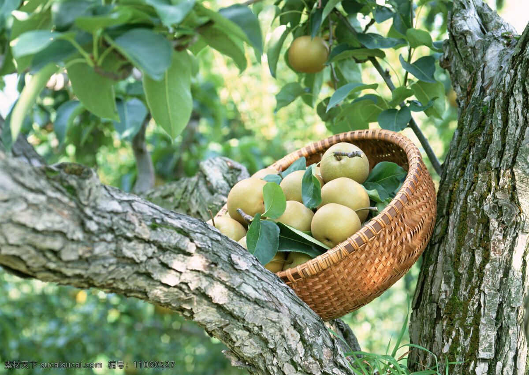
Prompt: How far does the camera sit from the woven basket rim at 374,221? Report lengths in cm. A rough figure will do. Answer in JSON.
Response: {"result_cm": 96}

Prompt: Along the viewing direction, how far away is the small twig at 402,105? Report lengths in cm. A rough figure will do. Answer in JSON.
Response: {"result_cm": 123}

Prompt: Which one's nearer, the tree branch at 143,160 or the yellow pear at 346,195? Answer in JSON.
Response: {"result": "yellow pear"}

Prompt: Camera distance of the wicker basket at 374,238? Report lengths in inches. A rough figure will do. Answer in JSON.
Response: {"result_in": 38}

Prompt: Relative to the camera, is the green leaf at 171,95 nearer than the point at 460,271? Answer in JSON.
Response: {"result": true}

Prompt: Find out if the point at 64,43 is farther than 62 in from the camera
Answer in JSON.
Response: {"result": false}

